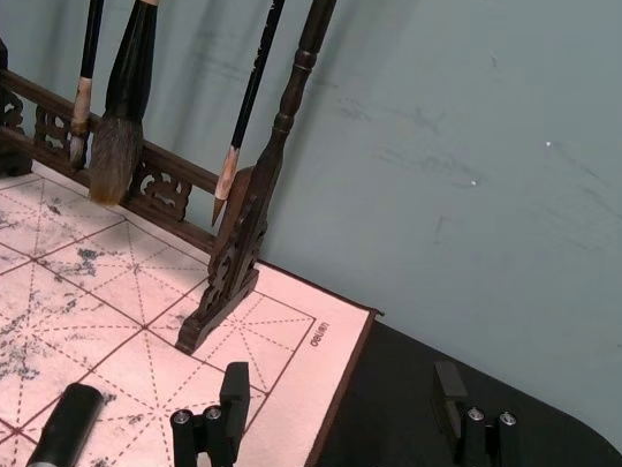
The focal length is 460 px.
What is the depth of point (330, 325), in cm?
38.1
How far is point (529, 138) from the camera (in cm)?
34.8
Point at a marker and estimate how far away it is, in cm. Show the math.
Location: (58, 451)
Opposite edges: (38, 442), (76, 461)
Apparent size = √((76 - 38)² + (461 - 442)²) = 42 px
Physical size ≈ 2.0 cm
Distance = focal length · physical size / apparent size = 460 · 2.0 / 42 = 21.9 cm
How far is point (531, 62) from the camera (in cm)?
33.1
